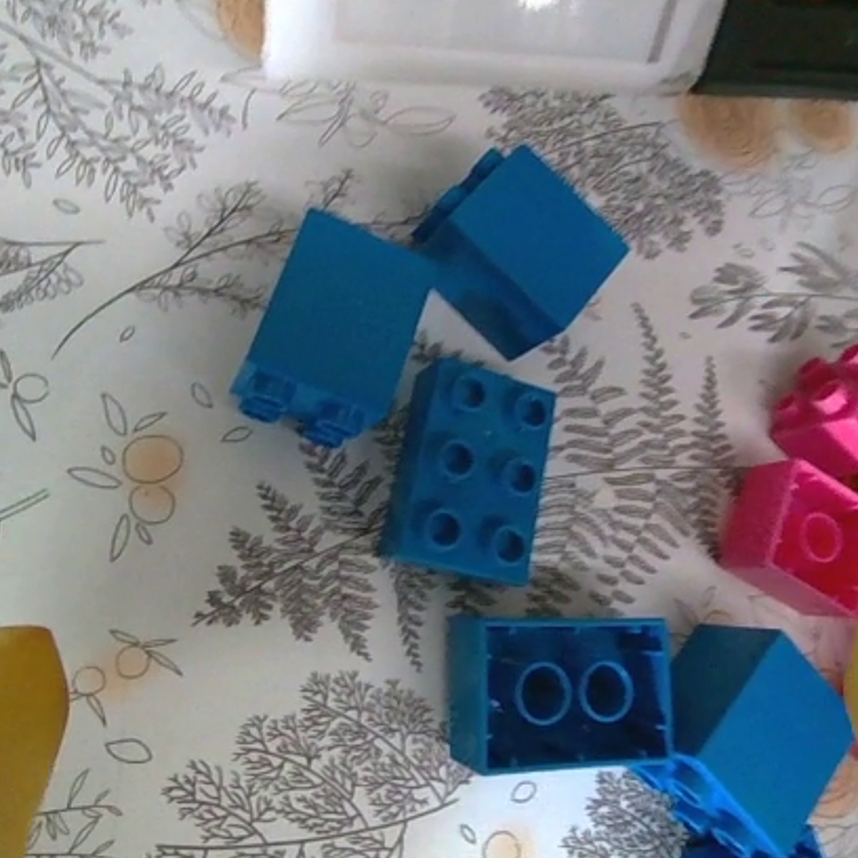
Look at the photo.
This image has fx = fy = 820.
Someone faces the lens and wants the blue block @ 331,348. Starting from the blue lego @ 518,244, which way should they reach, their left or right?
(A) left
(B) right
(B) right
If a vertical line swept across the image from left to right, which would it hit last: the pink lego @ 854,413 or the blue lego @ 518,244?
(A) the pink lego
(B) the blue lego
(A) the pink lego
With x counting up from the image's left edge, would assigning the pink lego @ 854,413's x to the blue block @ 331,348 by mistake give an x that is too small or too large?
(A) too small
(B) too large
(B) too large
